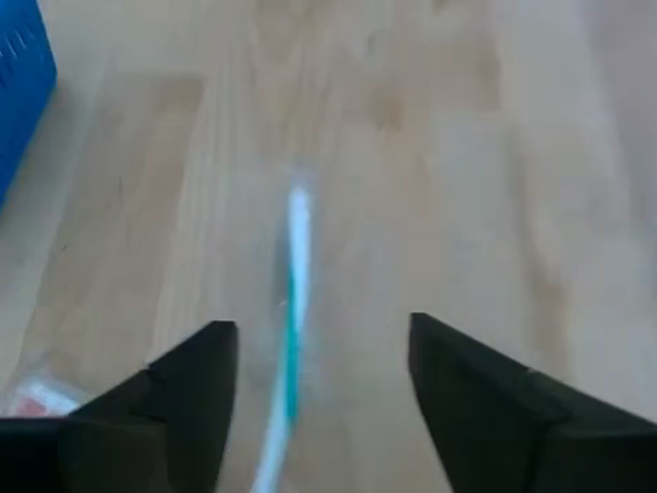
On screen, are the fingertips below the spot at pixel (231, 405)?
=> No.
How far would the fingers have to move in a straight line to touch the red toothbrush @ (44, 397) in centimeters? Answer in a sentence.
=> I estimate 11.0 cm.
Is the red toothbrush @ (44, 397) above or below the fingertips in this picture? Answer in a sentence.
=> In the picture, the red toothbrush @ (44, 397) is below the fingertips.
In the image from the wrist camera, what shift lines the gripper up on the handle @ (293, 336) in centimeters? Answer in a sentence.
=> I'd say 0.5 cm left and 2.9 cm down.
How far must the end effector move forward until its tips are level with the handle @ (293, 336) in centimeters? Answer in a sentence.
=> It's 4.6 cm.
